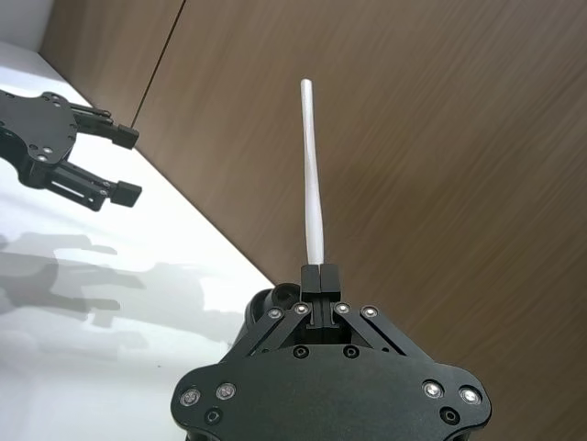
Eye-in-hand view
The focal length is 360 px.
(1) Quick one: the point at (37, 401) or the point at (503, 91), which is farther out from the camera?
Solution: The point at (503, 91).
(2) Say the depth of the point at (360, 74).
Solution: ~44 centimetres.
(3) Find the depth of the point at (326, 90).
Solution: ~46 centimetres.
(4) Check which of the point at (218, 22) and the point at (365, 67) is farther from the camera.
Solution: The point at (218, 22).
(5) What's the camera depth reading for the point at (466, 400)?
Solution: ~10 centimetres.
